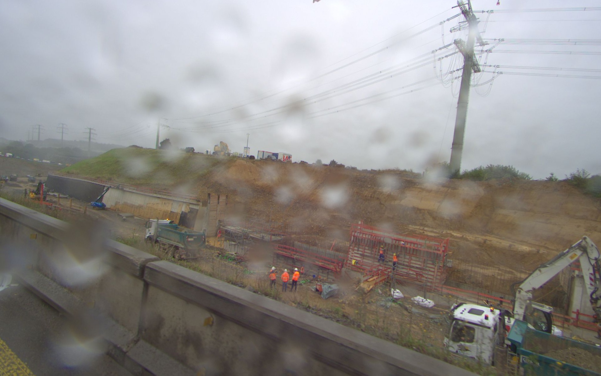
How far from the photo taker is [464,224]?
162 feet

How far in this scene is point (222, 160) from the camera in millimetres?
74544

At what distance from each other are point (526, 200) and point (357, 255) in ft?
108

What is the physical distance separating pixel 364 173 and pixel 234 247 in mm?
34988

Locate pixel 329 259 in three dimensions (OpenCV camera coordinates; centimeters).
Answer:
(361, 793, 4039)

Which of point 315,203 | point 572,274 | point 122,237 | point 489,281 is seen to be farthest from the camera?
point 315,203

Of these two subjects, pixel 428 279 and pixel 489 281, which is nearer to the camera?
pixel 428 279

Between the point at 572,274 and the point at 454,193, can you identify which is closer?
the point at 572,274

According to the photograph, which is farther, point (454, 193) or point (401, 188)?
point (401, 188)

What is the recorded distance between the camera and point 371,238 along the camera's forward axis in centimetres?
3401

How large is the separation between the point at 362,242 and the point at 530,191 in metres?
33.5

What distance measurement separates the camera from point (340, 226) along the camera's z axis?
175 feet

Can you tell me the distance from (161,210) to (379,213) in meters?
42.4

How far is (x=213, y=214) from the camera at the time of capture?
56821 millimetres

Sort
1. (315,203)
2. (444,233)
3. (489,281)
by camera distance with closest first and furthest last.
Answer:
(489,281) → (444,233) → (315,203)

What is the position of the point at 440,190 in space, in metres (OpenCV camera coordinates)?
(25.14, -0.99, 56.08)

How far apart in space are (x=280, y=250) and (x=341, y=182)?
95.4 feet

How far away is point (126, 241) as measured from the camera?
4007cm

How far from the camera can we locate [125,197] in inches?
2875

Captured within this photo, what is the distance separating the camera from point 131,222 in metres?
55.4

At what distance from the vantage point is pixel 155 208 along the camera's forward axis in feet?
207

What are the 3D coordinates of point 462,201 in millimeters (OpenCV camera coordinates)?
(27206, 906, 52333)

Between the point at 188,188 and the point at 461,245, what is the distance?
5114 cm
